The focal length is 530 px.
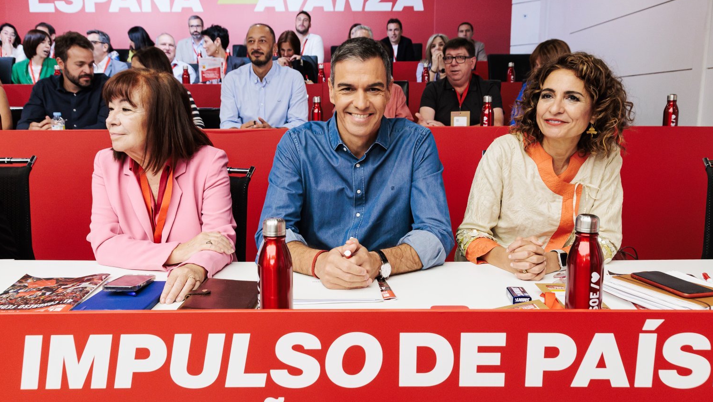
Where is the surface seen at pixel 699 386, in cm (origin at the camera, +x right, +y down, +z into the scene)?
(47, 25, 71)

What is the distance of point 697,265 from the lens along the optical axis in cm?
145

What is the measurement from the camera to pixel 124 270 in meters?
1.39

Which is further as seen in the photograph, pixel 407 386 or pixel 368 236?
pixel 368 236

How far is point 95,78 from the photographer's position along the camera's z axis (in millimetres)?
3755

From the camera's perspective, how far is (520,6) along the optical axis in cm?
901

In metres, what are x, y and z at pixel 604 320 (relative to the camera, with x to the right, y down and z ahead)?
(0.33, 0.16, 0.70)

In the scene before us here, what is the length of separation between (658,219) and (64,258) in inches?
126

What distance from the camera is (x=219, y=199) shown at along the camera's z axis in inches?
64.8

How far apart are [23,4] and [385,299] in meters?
10.2

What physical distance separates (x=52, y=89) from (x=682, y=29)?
16.2ft

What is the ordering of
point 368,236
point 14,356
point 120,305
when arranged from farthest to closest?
point 368,236 → point 120,305 → point 14,356

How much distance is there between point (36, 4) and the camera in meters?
8.95

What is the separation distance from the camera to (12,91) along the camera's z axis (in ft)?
15.5

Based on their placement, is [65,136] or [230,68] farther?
[230,68]

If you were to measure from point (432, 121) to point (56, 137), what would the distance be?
8.02ft

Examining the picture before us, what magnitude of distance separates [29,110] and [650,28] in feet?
17.4

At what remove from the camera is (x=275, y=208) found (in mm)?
1600

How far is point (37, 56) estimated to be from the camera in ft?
21.2

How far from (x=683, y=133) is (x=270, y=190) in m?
2.35

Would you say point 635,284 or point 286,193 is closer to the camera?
point 635,284

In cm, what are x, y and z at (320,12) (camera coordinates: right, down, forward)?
(-62, -324, 916)

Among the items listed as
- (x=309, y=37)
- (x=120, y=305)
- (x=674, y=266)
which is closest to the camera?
(x=120, y=305)
